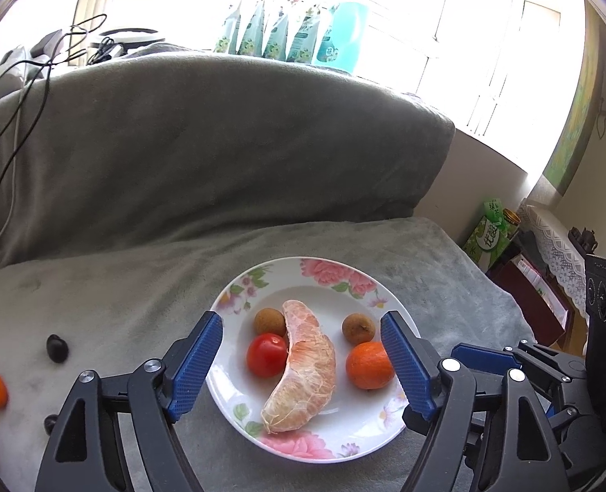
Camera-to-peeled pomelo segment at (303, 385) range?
0.147 m
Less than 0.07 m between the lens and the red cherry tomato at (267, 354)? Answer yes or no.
No
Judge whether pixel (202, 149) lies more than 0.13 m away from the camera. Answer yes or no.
Yes
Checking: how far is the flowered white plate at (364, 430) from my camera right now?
0.138 m
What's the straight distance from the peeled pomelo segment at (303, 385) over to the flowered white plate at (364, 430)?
0.059 m
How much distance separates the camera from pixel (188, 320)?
0.194 m
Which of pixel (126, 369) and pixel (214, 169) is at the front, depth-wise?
Pixel (126, 369)
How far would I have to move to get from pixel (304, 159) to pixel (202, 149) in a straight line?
0.121 m
